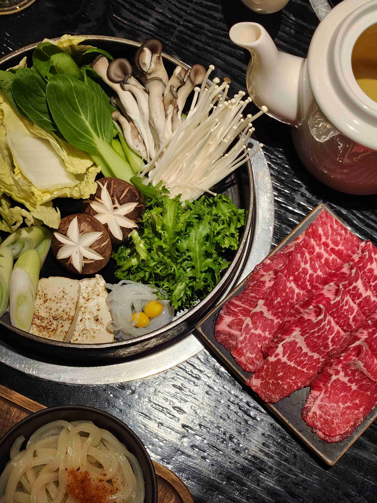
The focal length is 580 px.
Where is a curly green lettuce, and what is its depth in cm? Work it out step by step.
Location: (182, 246)
Edge pixels: (118, 278), (243, 210)
Size in the image = √((243 - 118)² + (278 - 210)²) = 142 px
True size ≈ 12.0 cm
Depth = focal length × true size / size in the image = 580 × 12.0 / 142 = 49.0 cm
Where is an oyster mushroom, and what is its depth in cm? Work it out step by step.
Location: (121, 93)
Edge pixels: (96, 57), (147, 140)
Size in the image = √((147 - 96)² + (140 - 57)²) = 97 px
True size ≈ 8.5 cm
Depth = focal length × true size / size in the image = 580 × 8.5 / 97 = 50.8 cm
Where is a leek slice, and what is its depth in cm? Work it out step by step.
Location: (24, 289)
Edge pixels: (19, 328), (29, 249)
Size in the image = √((29 - 19)² + (328 - 249)²) = 80 px
True size ≈ 6.7 cm
Depth = focal length × true size / size in the image = 580 × 6.7 / 80 = 48.6 cm
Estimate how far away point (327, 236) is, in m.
0.50
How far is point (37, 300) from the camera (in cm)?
50.1
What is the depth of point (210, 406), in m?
0.50
